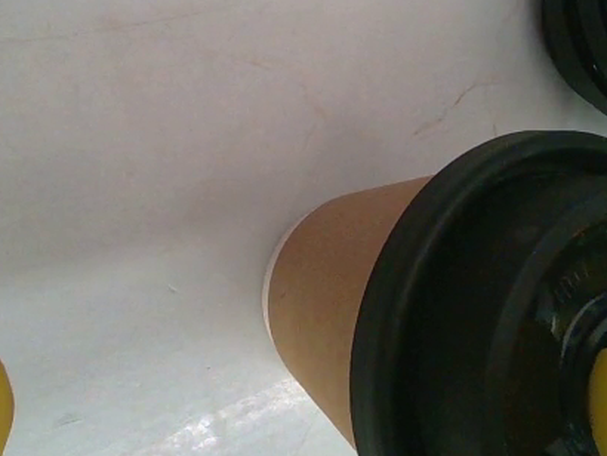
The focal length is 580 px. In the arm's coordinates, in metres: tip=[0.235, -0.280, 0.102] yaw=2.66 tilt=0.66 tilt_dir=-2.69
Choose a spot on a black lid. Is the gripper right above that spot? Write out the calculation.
Black lid: at (548, 250)
Going straight down, the gripper lands at: (176, 303)
Offset right in the image ≈ 0.033 m
Offset up in the image ≈ 0.021 m
Image right, in the arm's axes = (cos(yaw), sin(yaw)) = (cos(2.66), sin(2.66)) = (-0.886, 0.463)
Image up, in the arm's axes = (-sin(yaw), cos(yaw)) = (-0.463, -0.886)
Move = offset right * image right + offset up * image up = 0.033 * (-0.886, 0.463) + 0.021 * (-0.463, -0.886) = (-0.039, -0.003) m
New position = tip + move = (0.235, -0.280) + (-0.039, -0.003) = (0.196, -0.283) m
Distance to move = sqrt((-0.039)^2 + (-0.003)^2) = 0.039 m
Lined up (within 0.02 m)? 0.039 >= 0.02, so no
